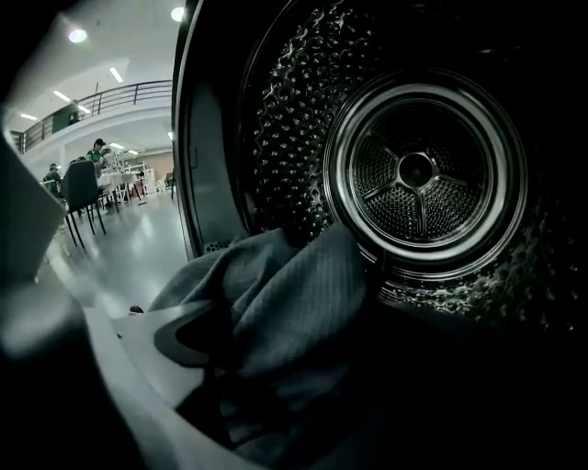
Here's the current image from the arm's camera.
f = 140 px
Input: how far pixel (215, 152) from pixel (177, 140)
(in centimeters)
Output: 5.8 centimetres
Input: Give me the depth of pixel (215, 152). (in centimeters)
Output: 17.8 centimetres
Input: At what distance from the camera does pixel (209, 134) appear? (in centimeters)
Output: 15.9 centimetres
Input: Depth check: which is nearer the camera, pixel (294, 135) or pixel (177, 140)?
Output: pixel (177, 140)
Input: Verify: pixel (350, 158) has smaller depth from the camera than pixel (356, 124).
Output: no
Input: From where this photo was taken, how far away is pixel (315, 172)? (in centimeters)
Output: 44.5 centimetres
